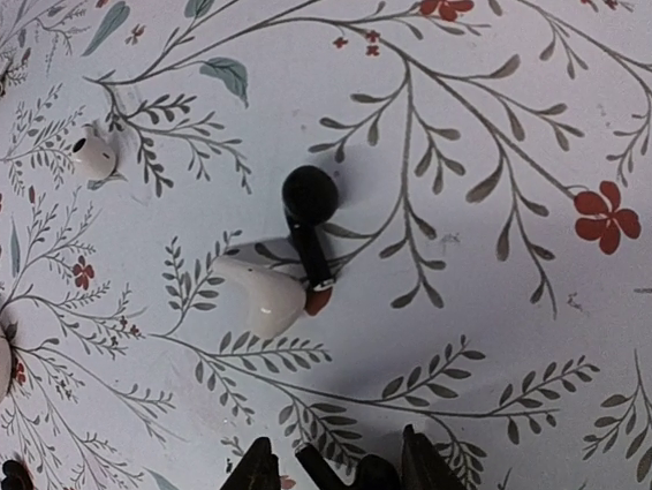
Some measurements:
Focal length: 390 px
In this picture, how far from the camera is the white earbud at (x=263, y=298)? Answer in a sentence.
The z-distance from the camera to the white earbud at (x=263, y=298) is 3.8 inches.

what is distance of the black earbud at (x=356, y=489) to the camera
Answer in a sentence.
Looking through the camera, the black earbud at (x=356, y=489) is about 3.8 inches away.

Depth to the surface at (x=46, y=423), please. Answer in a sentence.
The camera sees the surface at (x=46, y=423) at a depth of 5.9 inches.

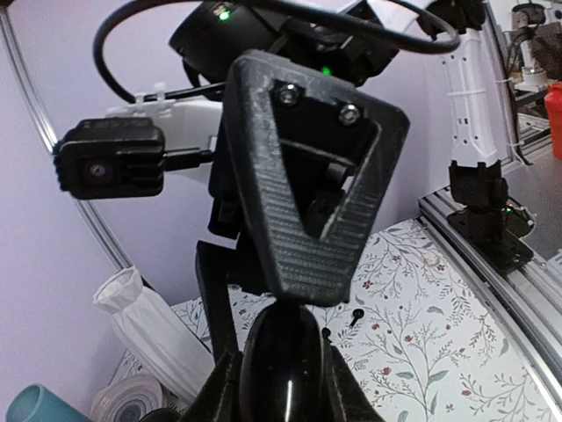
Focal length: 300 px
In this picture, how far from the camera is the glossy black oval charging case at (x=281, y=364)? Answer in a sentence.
The z-distance from the camera to the glossy black oval charging case at (x=281, y=364) is 2.5 inches.

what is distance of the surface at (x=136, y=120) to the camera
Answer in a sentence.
Looking through the camera, the surface at (x=136, y=120) is about 4.9 inches away.

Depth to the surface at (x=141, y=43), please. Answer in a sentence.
The camera sees the surface at (x=141, y=43) at a depth of 20.1 inches.

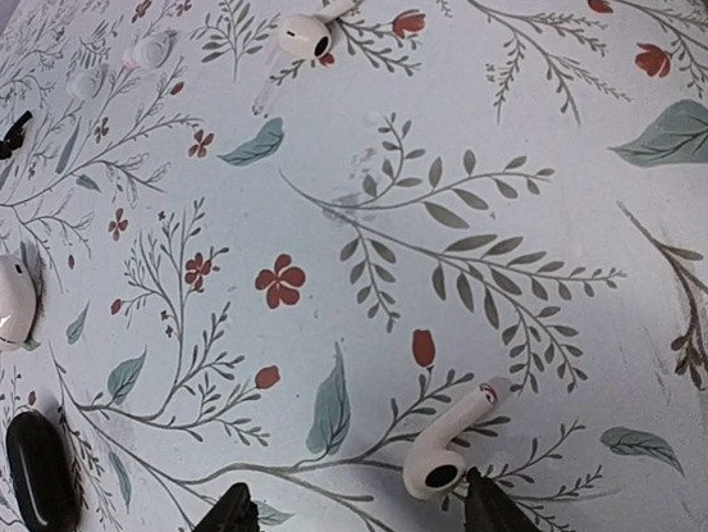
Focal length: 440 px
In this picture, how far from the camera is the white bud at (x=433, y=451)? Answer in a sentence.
The z-distance from the camera to the white bud at (x=433, y=451) is 3.8 inches.

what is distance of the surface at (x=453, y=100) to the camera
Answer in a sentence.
Looking through the camera, the surface at (x=453, y=100) is about 4.6 inches away.

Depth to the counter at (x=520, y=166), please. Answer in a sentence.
The camera sees the counter at (x=520, y=166) at a depth of 4.2 inches.

